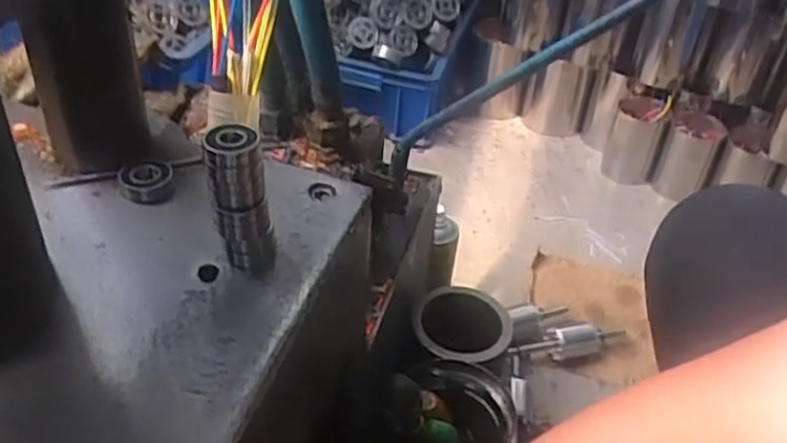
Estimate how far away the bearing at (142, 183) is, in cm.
47.9
